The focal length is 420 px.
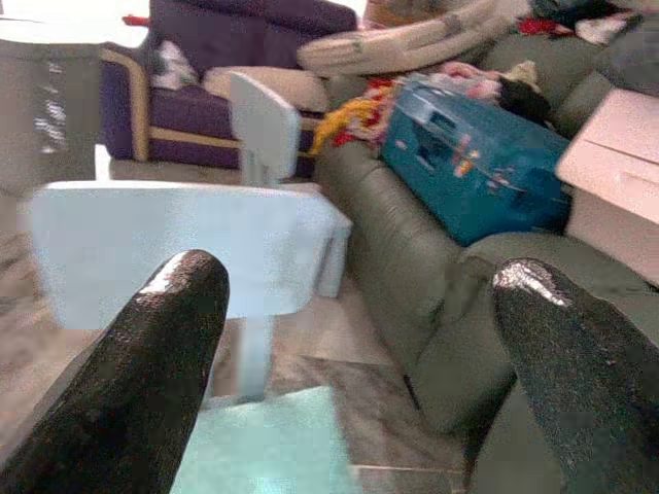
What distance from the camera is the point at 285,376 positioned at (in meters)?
1.104

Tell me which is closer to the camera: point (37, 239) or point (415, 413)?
point (37, 239)

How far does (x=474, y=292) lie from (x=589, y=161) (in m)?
0.345

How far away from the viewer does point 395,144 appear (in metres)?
1.299

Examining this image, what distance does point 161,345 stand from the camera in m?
0.068

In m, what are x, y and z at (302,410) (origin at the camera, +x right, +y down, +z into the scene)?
(-0.047, 0.244, 0.626)

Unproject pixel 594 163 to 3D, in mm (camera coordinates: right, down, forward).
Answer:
(511, -167, 811)

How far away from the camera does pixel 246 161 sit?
1.216 metres

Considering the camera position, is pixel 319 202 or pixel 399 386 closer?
pixel 319 202

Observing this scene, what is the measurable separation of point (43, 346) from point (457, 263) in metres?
1.007

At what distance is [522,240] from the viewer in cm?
82.4

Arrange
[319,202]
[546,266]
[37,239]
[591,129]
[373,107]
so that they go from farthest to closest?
1. [373,107]
2. [591,129]
3. [319,202]
4. [37,239]
5. [546,266]

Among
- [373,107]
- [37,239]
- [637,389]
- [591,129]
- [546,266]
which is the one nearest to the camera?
[637,389]

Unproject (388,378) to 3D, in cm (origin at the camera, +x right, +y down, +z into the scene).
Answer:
(15.5, 36.8, 117.6)

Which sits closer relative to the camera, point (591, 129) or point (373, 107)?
point (591, 129)

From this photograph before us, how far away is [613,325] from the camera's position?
2.79 inches

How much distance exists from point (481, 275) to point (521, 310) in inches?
31.43

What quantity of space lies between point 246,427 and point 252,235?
0.265 m

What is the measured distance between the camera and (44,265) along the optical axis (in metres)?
0.484

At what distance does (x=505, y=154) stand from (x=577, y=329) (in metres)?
0.893

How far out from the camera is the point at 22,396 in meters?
0.906

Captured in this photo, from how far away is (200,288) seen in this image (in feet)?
0.283

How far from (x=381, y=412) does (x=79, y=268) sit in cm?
82.2
